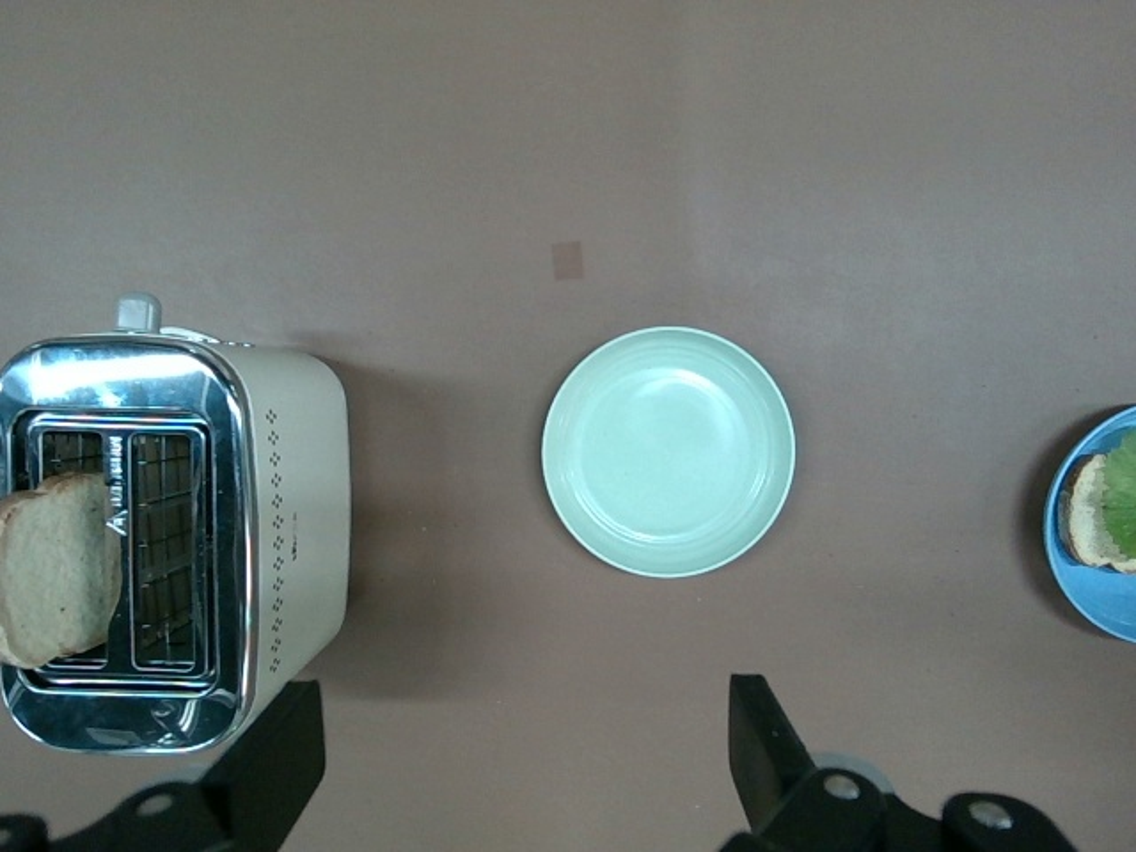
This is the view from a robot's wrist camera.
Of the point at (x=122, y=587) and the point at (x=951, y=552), the point at (x=951, y=552) is lower.
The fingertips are 40.4 cm off the table.
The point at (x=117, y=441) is 18.2 cm above the table.
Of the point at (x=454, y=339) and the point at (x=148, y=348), the point at (x=148, y=348) is higher.
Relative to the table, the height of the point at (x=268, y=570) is 15.9 cm.
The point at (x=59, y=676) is 18.4 cm above the table.
